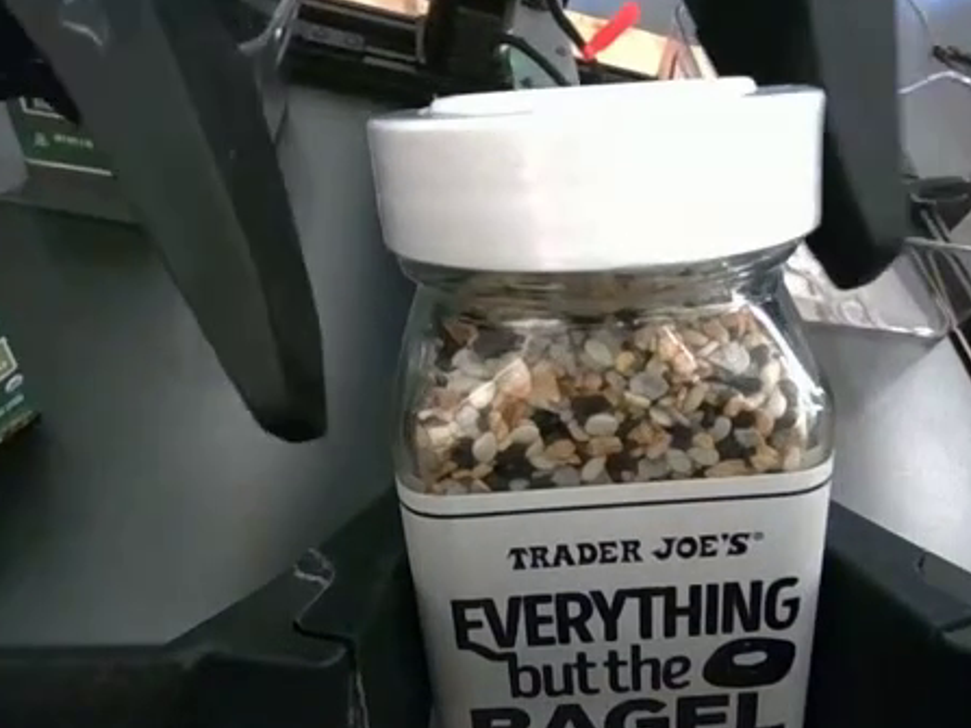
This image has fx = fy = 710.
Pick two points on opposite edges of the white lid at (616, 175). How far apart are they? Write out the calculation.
True size ≈ 4.2 cm
Edge pixels: (377, 191), (820, 163)
Size in pixels = √((820 - 377)² + (191 - 163)²) = 444 px
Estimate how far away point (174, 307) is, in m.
0.32
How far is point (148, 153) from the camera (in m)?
0.07
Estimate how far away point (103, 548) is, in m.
0.25
